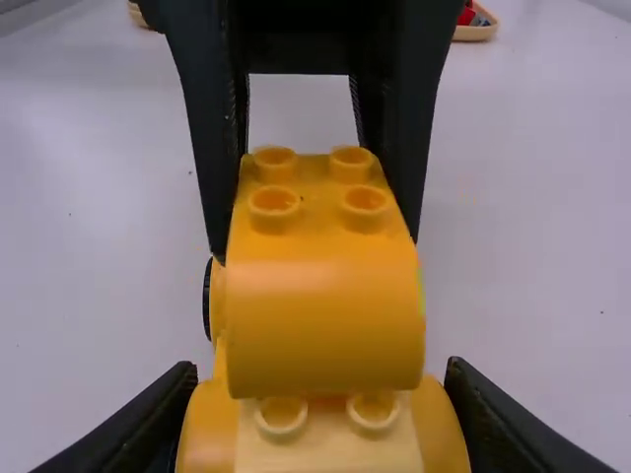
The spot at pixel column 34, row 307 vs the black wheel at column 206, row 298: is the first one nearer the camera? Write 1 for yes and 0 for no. 0
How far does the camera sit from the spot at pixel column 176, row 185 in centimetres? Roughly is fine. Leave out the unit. 19
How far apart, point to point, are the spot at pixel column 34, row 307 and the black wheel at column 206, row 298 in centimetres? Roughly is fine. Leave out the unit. 7
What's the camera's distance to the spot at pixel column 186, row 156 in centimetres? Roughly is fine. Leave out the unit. 21
